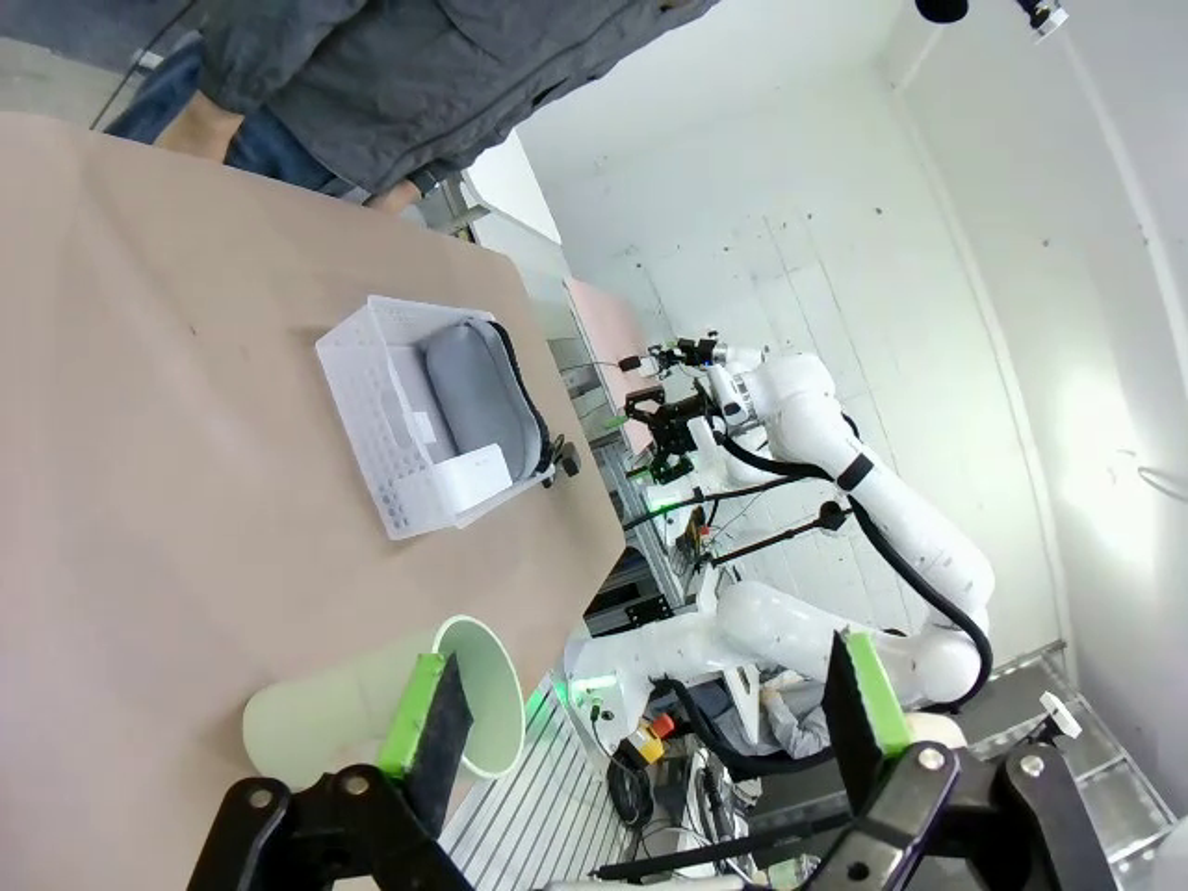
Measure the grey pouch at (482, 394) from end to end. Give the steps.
True size ≈ 18.8 cm
Endpoints: (452, 325), (519, 481)
Size in the image = √((519 - 452)² + (481 - 325)²) = 170 px
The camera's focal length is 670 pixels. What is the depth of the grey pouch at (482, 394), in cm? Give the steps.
Depth = focal length × true size / size in the image = 670 × 18.8 / 170 = 74.1 cm
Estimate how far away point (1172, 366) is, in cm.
151.9
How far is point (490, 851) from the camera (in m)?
0.73
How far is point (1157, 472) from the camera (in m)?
1.78
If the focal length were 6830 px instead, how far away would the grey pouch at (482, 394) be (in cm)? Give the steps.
Depth = focal length × true size / size in the image = 6830 × 18.8 / 170 = 755.3 cm
